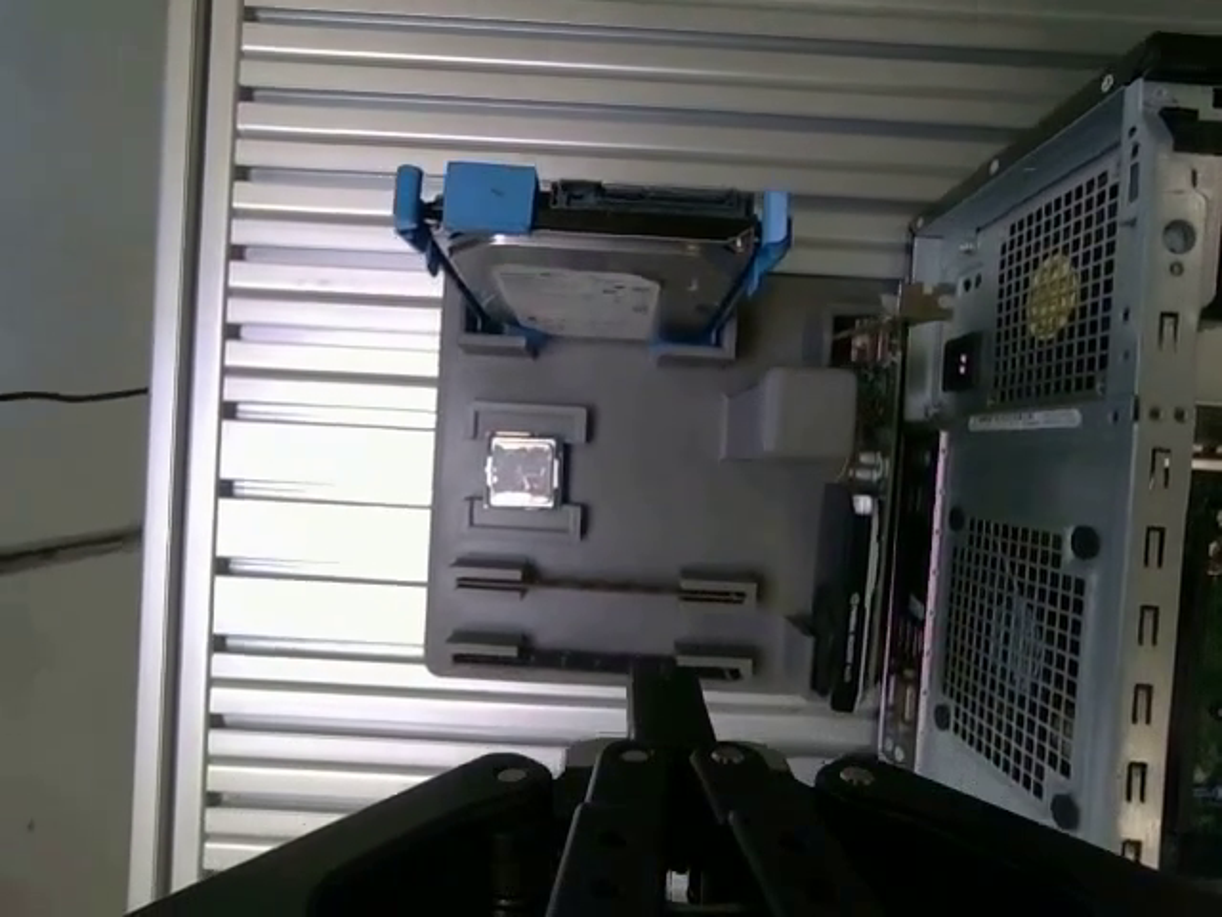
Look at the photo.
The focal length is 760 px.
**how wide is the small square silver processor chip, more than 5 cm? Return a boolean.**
false

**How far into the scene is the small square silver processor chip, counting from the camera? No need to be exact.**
approximately 36 cm

